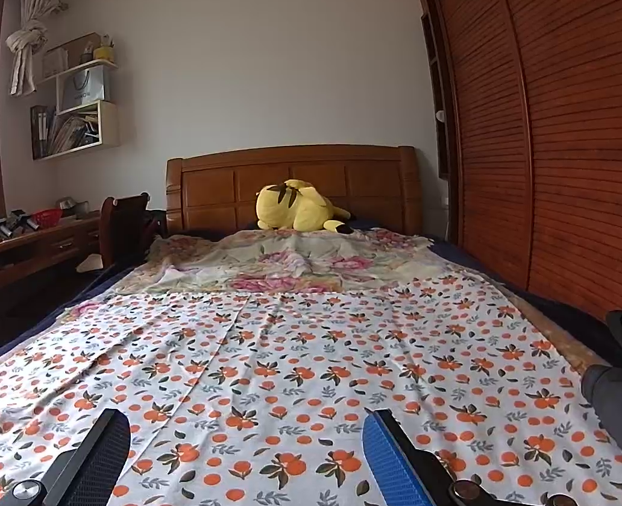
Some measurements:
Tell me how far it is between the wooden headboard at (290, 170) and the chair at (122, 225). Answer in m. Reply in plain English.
The estimated distance from the chair at (122, 225) to the wooden headboard at (290, 170) is 0.95 m.
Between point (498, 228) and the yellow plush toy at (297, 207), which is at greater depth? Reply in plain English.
Of point (498, 228) and the yellow plush toy at (297, 207), the more remote from the camera is the yellow plush toy at (297, 207).
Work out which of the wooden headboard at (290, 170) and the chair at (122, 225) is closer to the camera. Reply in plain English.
Looking at the wooden headboard at (290, 170) and the chair at (122, 225), the camera sits closer to the chair.
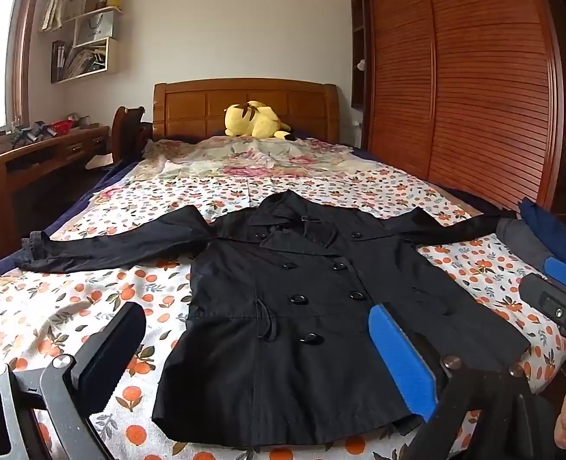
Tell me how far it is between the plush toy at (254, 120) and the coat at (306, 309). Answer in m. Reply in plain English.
The estimated distance from the coat at (306, 309) to the plush toy at (254, 120) is 1.55 m.
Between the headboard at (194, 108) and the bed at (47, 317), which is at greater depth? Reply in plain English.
Of the headboard at (194, 108) and the bed at (47, 317), the more remote from the camera is the headboard.
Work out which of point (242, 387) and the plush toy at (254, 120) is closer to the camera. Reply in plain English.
Looking at point (242, 387) and the plush toy at (254, 120), the camera sits closer to point (242, 387).
